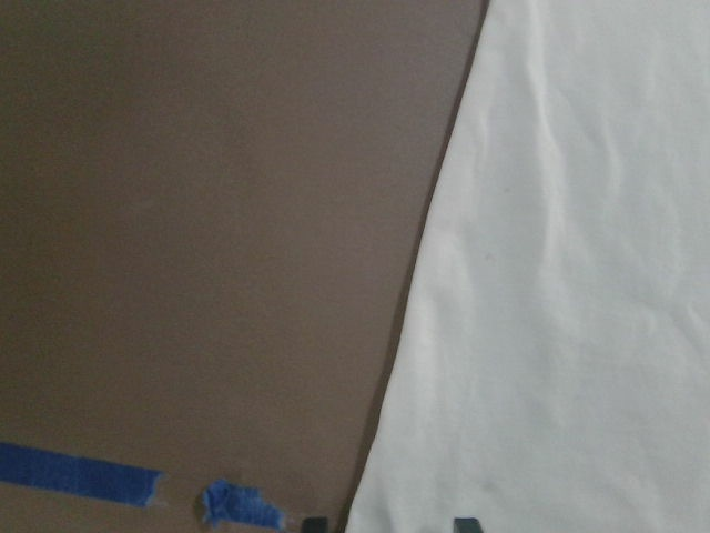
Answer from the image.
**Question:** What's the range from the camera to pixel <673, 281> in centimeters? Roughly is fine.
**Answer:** approximately 20 cm

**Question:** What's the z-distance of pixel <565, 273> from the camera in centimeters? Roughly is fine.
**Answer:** approximately 19 cm

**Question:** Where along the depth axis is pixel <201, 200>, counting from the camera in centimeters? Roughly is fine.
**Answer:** approximately 16 cm

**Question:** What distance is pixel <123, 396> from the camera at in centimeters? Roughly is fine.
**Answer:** approximately 15 cm

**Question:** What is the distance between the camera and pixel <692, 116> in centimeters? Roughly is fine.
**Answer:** approximately 21 cm

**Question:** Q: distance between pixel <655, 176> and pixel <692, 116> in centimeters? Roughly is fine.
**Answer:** approximately 3 cm

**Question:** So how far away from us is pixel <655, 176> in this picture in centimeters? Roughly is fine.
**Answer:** approximately 20 cm

